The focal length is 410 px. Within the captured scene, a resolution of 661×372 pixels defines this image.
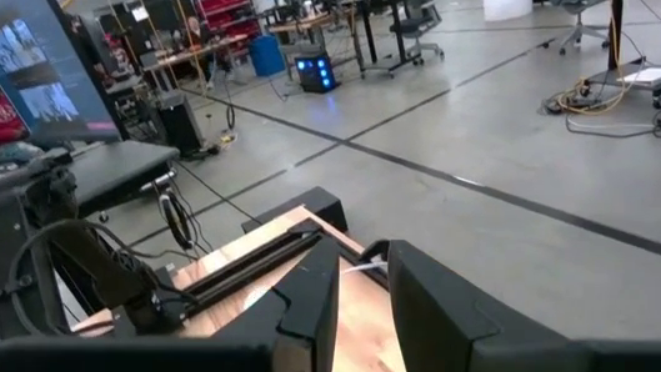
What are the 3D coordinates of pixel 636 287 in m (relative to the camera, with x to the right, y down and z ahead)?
(1.212, 0.403, 1.607)

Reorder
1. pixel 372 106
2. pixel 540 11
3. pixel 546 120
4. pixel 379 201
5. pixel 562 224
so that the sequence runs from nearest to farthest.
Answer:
1. pixel 562 224
2. pixel 379 201
3. pixel 546 120
4. pixel 372 106
5. pixel 540 11

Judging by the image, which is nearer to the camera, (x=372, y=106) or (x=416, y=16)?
(x=372, y=106)

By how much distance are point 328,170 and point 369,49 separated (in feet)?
9.26

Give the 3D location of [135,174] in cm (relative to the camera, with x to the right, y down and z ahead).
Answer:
(-56.5, -3.4, 116.3)

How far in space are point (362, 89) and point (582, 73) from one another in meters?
2.28

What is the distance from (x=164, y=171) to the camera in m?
1.23

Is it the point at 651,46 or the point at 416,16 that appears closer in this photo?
the point at 651,46

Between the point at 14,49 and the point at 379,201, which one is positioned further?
the point at 379,201

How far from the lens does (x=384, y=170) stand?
298.7 centimetres

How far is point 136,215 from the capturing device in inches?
129.14

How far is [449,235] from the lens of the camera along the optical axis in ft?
7.13

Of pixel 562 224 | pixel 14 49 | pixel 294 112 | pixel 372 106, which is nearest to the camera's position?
pixel 14 49

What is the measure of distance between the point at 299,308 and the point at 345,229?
233.2cm

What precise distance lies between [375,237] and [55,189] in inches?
77.28

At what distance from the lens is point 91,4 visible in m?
4.72

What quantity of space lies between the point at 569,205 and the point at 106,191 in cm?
215.1

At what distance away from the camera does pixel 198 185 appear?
11.786ft

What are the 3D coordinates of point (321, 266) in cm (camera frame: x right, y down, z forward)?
(-0.2, 1.7, 8.7)

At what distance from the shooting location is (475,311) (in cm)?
6.7

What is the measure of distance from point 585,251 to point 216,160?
321.4 centimetres

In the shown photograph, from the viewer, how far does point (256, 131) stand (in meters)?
4.52

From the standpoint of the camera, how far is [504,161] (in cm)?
269.1
